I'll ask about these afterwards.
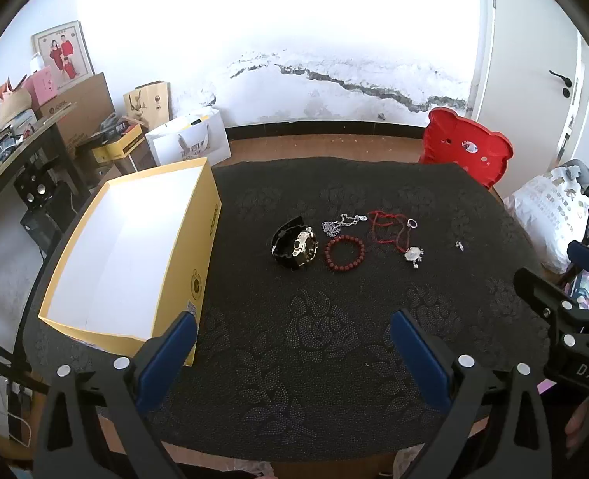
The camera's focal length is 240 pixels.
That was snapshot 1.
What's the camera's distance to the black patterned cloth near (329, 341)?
27.6cm
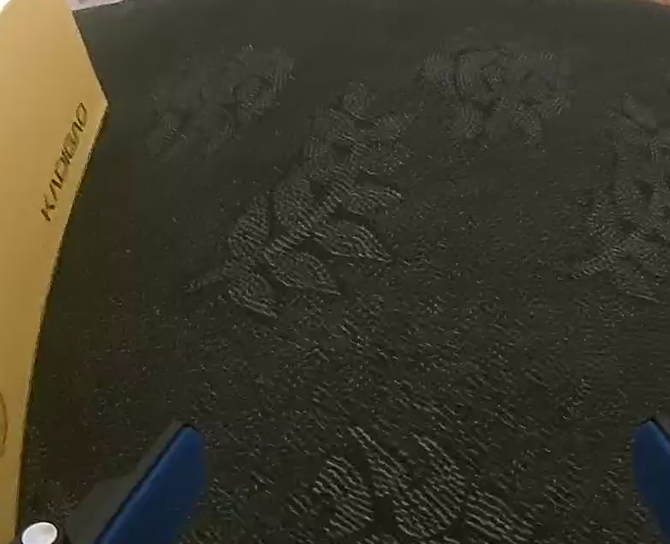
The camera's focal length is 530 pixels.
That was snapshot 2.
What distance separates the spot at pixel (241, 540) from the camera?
16.7cm
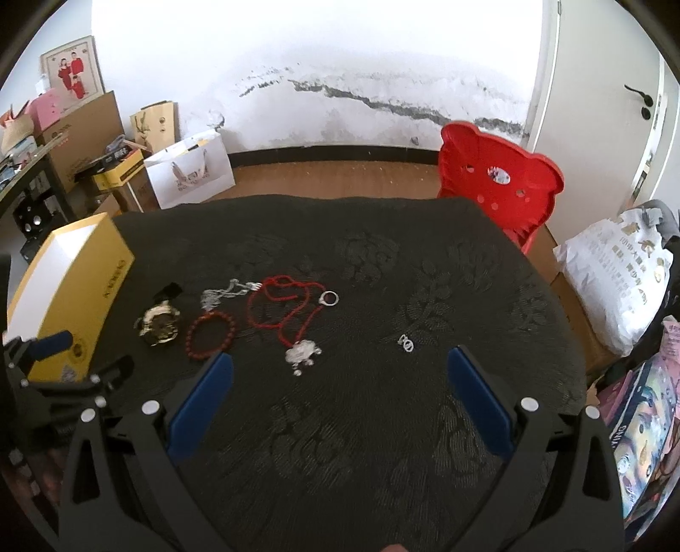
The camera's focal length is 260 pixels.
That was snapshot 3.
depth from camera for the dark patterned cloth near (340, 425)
21.4cm
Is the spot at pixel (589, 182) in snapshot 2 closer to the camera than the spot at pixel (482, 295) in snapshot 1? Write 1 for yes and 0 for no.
1
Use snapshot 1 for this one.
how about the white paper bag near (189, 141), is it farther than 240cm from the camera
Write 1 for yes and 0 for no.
0
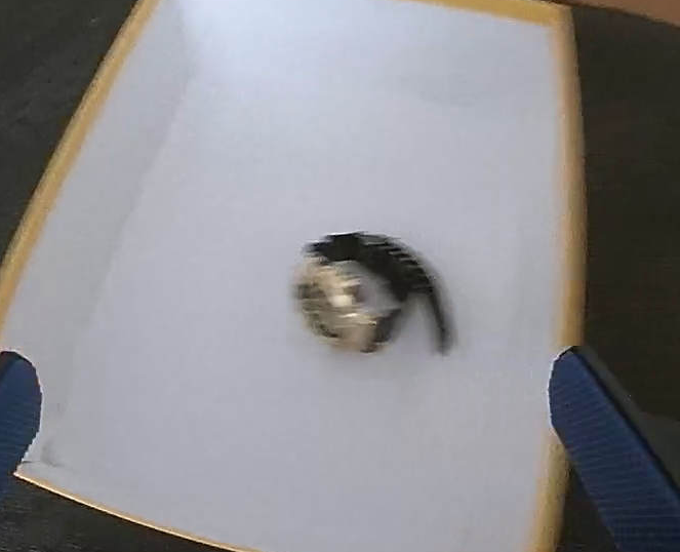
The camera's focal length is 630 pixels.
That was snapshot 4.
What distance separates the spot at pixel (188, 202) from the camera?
38.6cm
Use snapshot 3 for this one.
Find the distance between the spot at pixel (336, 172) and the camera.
140.5cm
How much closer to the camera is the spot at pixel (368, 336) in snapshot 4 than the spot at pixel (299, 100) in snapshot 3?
88.7cm
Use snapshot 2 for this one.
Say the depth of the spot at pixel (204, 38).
32.1cm
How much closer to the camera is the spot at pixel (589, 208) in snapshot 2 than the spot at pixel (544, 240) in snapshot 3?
85.1cm
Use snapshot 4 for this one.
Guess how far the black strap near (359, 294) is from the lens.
31.8cm
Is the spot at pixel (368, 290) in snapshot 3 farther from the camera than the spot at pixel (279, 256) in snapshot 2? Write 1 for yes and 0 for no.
1
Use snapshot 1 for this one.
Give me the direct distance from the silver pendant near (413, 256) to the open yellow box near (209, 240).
32.5cm
